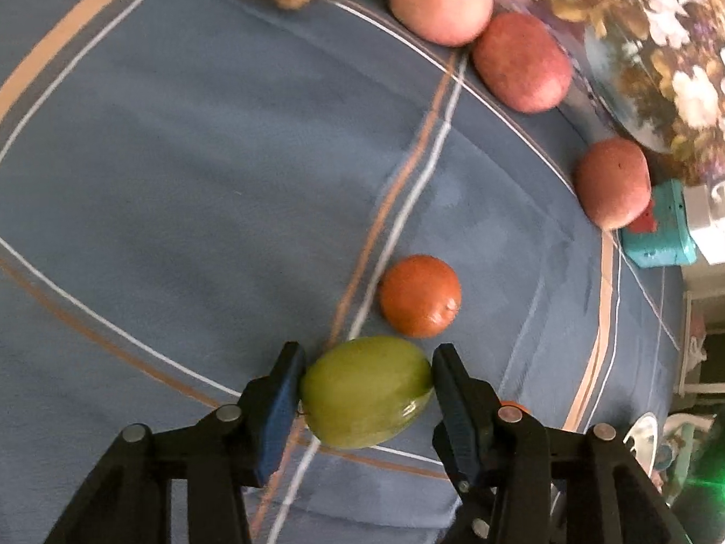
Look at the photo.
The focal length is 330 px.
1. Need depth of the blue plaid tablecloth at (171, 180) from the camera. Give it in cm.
Close to 12 centimetres.
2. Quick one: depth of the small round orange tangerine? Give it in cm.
The depth is 13 centimetres.
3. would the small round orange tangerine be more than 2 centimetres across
yes
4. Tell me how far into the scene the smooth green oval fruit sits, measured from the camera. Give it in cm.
That's 10 centimetres.
